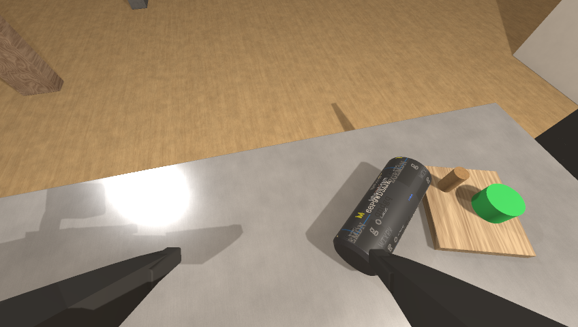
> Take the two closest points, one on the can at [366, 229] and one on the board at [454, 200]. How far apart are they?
0.8 cm
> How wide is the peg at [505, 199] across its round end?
3.9 cm
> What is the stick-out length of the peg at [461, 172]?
3.4 cm
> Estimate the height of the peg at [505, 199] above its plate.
2.5 cm
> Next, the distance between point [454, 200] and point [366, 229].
14.5 cm
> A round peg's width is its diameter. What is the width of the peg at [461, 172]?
1.7 cm
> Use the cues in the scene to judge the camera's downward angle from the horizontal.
57 degrees
